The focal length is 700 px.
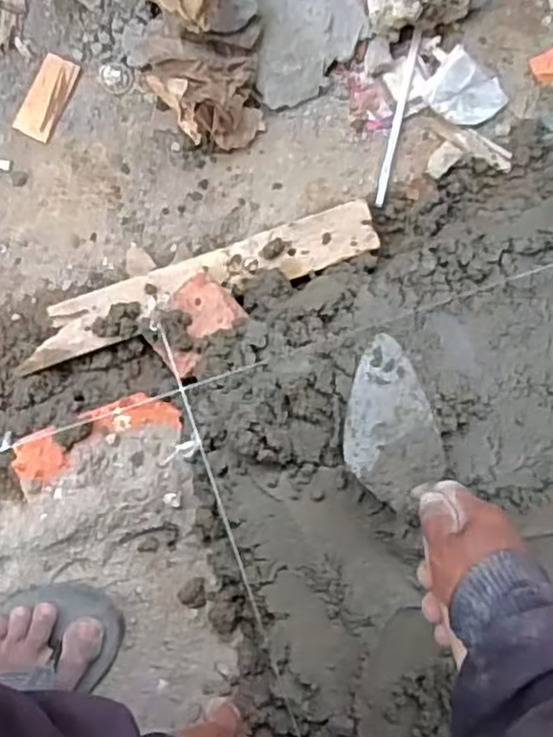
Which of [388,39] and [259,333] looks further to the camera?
[388,39]

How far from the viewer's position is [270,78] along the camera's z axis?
70.7cm

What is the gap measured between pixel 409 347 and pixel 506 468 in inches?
5.03

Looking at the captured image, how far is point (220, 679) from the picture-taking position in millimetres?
594

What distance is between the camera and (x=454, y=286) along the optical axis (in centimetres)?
60.1

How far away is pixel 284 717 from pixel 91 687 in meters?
0.161

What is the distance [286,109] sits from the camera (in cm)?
72.0

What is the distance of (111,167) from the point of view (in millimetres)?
703

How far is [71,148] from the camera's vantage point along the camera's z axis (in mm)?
699

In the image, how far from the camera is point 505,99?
74.0 centimetres

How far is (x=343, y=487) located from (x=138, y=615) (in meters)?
0.207

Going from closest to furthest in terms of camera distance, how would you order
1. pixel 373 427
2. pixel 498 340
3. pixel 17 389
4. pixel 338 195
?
pixel 373 427 < pixel 498 340 < pixel 17 389 < pixel 338 195

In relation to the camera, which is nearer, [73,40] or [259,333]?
[259,333]

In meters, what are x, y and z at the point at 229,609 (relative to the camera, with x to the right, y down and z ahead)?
(-0.040, 0.203, 0.585)

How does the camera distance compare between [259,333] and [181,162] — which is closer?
[259,333]

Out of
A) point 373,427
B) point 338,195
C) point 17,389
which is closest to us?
point 373,427

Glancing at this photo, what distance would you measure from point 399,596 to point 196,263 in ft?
1.152

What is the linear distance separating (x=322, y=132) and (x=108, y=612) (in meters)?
0.505

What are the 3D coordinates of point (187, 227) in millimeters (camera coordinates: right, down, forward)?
(-90, -141, 705)

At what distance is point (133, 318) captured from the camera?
64.8 centimetres

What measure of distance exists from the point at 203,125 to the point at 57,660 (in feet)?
1.627

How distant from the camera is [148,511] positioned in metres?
0.586

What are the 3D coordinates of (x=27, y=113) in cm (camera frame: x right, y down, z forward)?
(-24.6, -25.2, 69.7)
